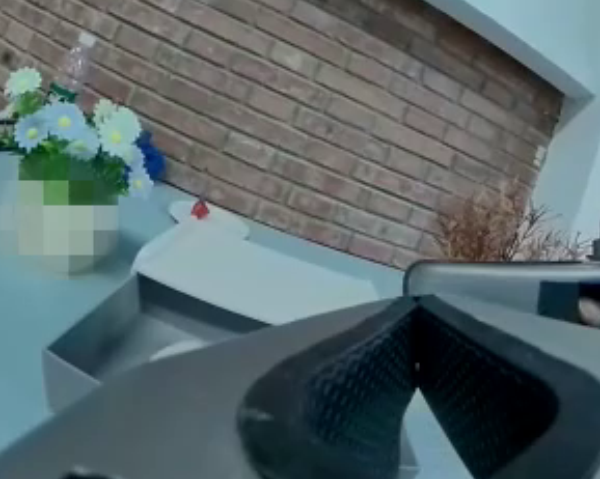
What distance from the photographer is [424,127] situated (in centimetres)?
70.4

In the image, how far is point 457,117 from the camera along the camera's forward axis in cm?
69.4

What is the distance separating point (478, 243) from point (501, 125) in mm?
596

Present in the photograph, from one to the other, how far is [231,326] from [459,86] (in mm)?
752

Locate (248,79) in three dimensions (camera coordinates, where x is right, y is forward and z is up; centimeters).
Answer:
(-13.6, 67.7, 35.3)

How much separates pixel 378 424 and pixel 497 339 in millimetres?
47

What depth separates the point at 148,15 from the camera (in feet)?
2.085

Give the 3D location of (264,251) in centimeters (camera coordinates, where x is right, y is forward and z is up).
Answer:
(-4.3, 41.0, -1.6)

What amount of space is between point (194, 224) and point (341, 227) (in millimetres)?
443

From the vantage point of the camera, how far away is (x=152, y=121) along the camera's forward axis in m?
0.709

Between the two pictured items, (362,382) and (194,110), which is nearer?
(362,382)

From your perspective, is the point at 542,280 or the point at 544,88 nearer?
the point at 542,280

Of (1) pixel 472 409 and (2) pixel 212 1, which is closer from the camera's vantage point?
(1) pixel 472 409

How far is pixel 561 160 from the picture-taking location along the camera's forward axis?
2.158 ft

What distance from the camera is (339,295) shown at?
376 mm

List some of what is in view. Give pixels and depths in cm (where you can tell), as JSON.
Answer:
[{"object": "lid", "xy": [262, 274], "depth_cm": 36.0}, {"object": "grey container", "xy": [98, 334]}]

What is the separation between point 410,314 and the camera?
0.103 meters

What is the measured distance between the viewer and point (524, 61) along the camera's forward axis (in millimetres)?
583
